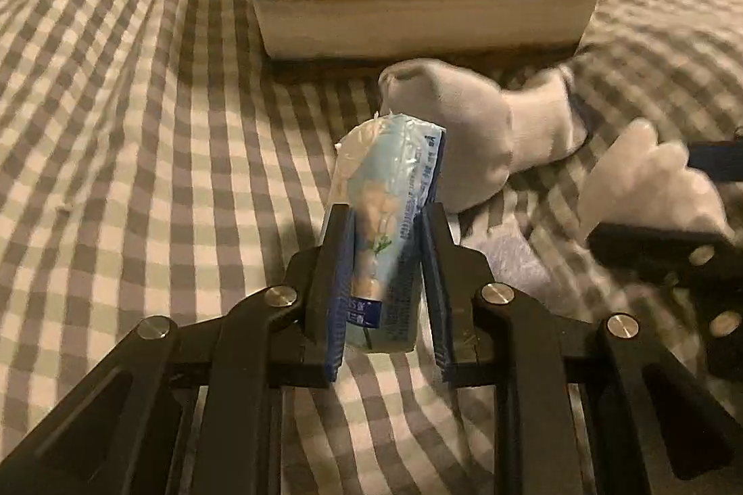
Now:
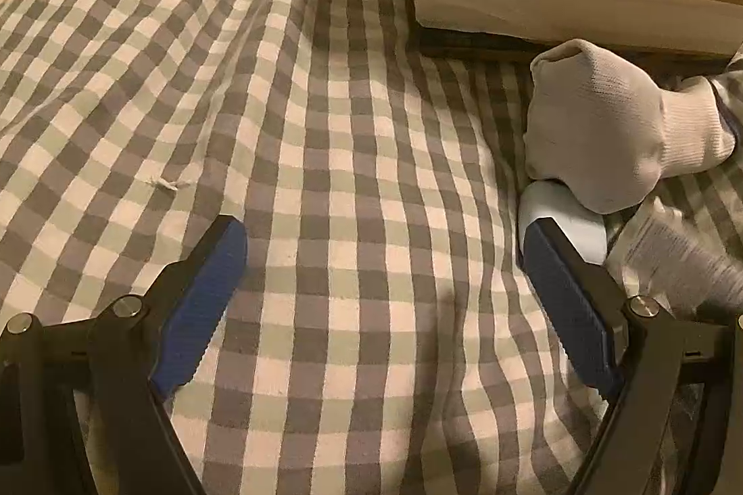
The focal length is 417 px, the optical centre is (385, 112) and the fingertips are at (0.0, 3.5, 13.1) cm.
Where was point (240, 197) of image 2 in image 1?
[122, 214]
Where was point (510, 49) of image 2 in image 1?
[358, 67]
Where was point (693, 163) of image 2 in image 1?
[543, 158]
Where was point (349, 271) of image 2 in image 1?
[211, 267]
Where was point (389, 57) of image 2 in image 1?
[243, 88]
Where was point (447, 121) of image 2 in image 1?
[297, 139]
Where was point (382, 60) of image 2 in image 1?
[237, 92]
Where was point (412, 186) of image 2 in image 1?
[263, 195]
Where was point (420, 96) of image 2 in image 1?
[270, 121]
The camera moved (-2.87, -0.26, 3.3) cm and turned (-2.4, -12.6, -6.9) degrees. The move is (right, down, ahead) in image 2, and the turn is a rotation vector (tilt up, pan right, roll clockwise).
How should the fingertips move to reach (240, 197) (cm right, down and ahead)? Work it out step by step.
Same point in image 1: (122, 214)
Lens distortion: too large to triangulate
Depth by eye ≈ 11.7 cm
Right of the camera ≈ -4.3 cm
Down from the camera ≈ 2.5 cm
Offset = (right, down, depth) − fingertips = (-4.3, 2.5, 11.7) − (0.0, 3.5, 13.1) = (-4.3, -1.0, -1.4) cm
Would the fingertips close on that exact spot? maybe
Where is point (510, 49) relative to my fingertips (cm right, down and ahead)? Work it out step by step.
Same point in image 1: (358, 67)
Lens distortion: too large to triangulate
Depth by eye ≈ 22.2 cm
Right of the camera ≈ 7.0 cm
Down from the camera ≈ -3.5 cm
Offset = (right, down, depth) − fingertips = (7.0, -3.5, 22.2) − (0.0, 3.5, 13.1) = (7.0, -7.0, 9.1) cm
Would the fingertips close on that exact spot? no
